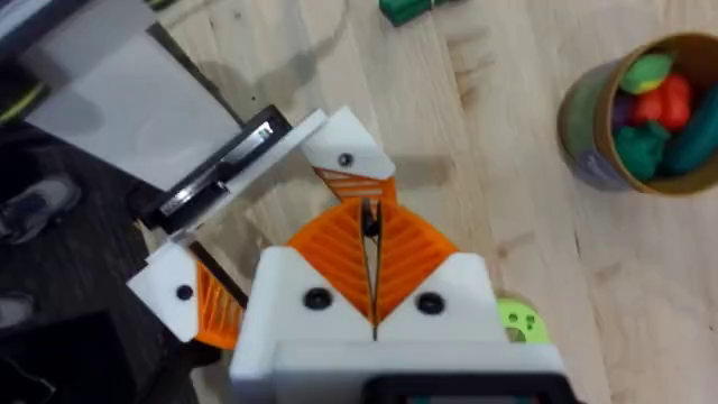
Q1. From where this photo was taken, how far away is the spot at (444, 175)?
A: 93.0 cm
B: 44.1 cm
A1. B

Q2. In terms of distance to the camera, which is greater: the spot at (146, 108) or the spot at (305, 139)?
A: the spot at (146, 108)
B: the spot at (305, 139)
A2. B

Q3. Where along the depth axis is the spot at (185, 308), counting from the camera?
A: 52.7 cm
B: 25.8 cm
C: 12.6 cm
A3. B

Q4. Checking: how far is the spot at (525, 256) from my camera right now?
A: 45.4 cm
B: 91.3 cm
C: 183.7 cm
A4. A

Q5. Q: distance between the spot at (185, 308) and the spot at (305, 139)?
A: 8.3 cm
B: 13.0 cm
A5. B

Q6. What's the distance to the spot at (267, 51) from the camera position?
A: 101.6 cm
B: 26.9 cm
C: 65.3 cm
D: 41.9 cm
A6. D

